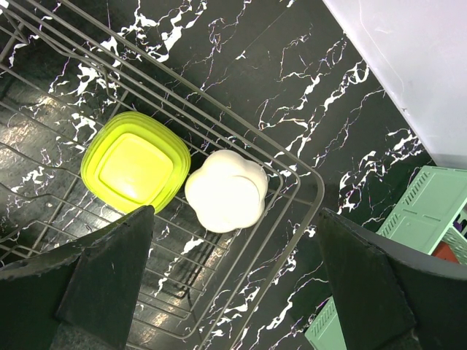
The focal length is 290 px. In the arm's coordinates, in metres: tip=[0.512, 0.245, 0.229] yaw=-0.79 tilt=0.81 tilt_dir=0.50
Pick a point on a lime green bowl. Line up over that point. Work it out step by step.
Lime green bowl: at (135, 165)
Where the gripper would land: (191, 180)
Gap right in the image ≈ -0.056 m
Gap up in the image ≈ 0.020 m
Image right, in the arm's axes = (cos(yaw), sin(yaw)) = (cos(-0.79), sin(-0.79)) = (0.704, -0.710)
Image up, in the arm's axes = (-sin(yaw), cos(yaw)) = (0.710, 0.704)
Move = gap right × image right + gap up × image up = -0.056 × (0.704, -0.710) + 0.020 × (0.710, 0.704) = (-0.025, 0.054) m
New position = tip + move = (0.512, 0.245) + (-0.025, 0.054) = (0.487, 0.299) m
Length of the move = √((-0.025)² + 0.054²) = 0.060 m
Lined up before the move (within 0.02 m)? 0.060 ≥ 0.02, so no
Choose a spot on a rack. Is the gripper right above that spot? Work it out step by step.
Rack: at (182, 98)
Where the gripper would land: (191, 180)
Gap right in the image ≈ -0.003 m
Gap up in the image ≈ 0.095 m
Image right, in the arm's axes = (cos(yaw), sin(yaw)) = (cos(-0.79), sin(-0.79)) = (0.704, -0.710)
Image up, in the arm's axes = (-sin(yaw), cos(yaw)) = (0.710, 0.704)
Move = gap right × image right + gap up × image up = -0.003 × (0.704, -0.710) + 0.095 × (0.710, 0.704) = (0.065, 0.069) m
New position = tip + move = (0.512, 0.245) + (0.065, 0.069) = (0.577, 0.314) m
Length of the move = √(0.065² + 0.069²) = 0.095 m
Lined up (within 0.02 m)? 0.095 ≥ 0.02, so no
